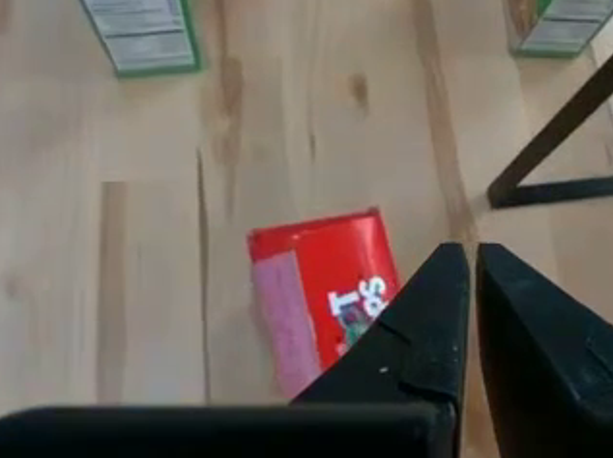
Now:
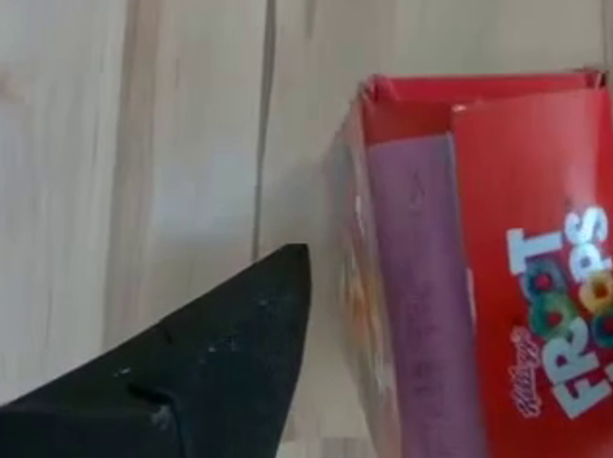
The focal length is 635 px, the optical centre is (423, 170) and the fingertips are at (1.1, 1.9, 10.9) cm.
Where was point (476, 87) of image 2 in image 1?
[310, 225]
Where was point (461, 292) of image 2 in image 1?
[307, 328]
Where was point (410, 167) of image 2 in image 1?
[276, 270]
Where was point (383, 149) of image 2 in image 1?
[261, 264]
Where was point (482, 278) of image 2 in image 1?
[317, 319]
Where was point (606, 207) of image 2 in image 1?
[382, 276]
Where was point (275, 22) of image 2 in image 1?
[206, 213]
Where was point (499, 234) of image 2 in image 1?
[324, 296]
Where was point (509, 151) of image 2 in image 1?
[330, 258]
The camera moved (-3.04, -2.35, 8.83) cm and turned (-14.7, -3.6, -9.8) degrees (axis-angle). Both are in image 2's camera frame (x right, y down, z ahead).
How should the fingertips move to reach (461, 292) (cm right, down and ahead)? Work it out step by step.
Match in image 1: (307, 328)
Lens distortion: small
With the camera's turn undone = (307, 328) rotated by (14.7, 3.6, 9.8) degrees = (340, 144)
Shift in y = 144 − 292 = -148 px
Pixels from centre = 144 − 170 = -26 px
Depth = (focal length × move down − pixels from centre × move ahead) ÷ shift = (635 × (-2.35) − (-26) × 8.83) ÷ (-148) = (-1492.25 − (-229.58)) ÷ (-148) = -1262.67 ÷ (-148) = 8.5 cm
Right of the camera = (x − centre x) × depth ÷ focal length = (461 − 423) × 8.5 ÷ 635 = 0.5 cm
Down from the camera = (y − centre y) × depth ÷ focal length = (292 − 170) × 8.5 ÷ 635 = 1.6 cm
From the fingertips = (right, down, depth) − fingertips = (0.5, 1.6, 8.5) − (1.1, 1.9, 10.9) = (-0.6, -0.3, -2.4) cm
Would closing now pinch that exact spot? maybe
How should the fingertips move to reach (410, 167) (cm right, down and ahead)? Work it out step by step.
Match in image 1: (276, 270)
Lens distortion: small
With the camera's turn undone = (276, 270) rotated by (14.7, 3.6, 9.8) degrees = (317, 84)
Shift in x = 317 − 410 = -93 px
Pixels from centre = 317 − 423 = -106 px
Depth = (focal length × move right − pixels from centre × move ahead) ÷ shift = (635 × (-3.04) − (-106) × 8.83) ÷ (-93) = (-1930.4 − (-935.98)) ÷ (-93) = -994.42 ÷ (-93) = 10.7 cm
Right of the camera = (x − centre x) × depth ÷ focal length = (410 − 423) × 10.7 ÷ 635 = -0.2 cm
Down from the camera = (y − centre y) × depth ÷ focal length = (167 − 170) × 10.7 ÷ 635 = -0.1 cm
From the fingertips = (right, down, depth) − fingertips = (-0.2, -0.1, 10.7) − (1.1, 1.9, 10.9) = (-1.3, -2.0, -0.2) cm
Would closing now pinch that exact spot? no
